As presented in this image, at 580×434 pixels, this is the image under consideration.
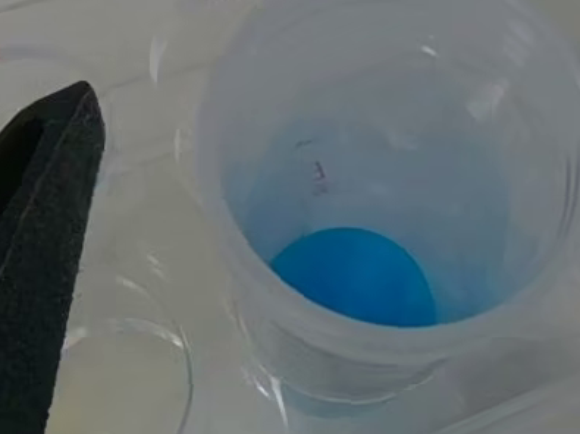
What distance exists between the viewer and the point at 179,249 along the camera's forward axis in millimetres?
207

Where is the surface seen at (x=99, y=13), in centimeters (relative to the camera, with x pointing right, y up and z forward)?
(-4.7, 5.1, 23.7)

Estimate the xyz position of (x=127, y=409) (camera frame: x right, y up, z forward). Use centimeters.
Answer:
(-3.1, -3.7, 19.2)

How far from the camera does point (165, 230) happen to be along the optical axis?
0.210m

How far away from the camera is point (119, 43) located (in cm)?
23.3

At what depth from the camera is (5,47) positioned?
9.20 inches

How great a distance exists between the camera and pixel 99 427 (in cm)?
19.1

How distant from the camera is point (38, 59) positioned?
0.231m

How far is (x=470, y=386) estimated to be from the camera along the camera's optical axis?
192mm

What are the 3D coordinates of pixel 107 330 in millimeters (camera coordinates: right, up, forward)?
(-36, -23, 200)

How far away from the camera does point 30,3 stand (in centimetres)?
23.9

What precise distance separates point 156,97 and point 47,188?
0.404 feet

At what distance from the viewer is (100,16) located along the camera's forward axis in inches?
9.33
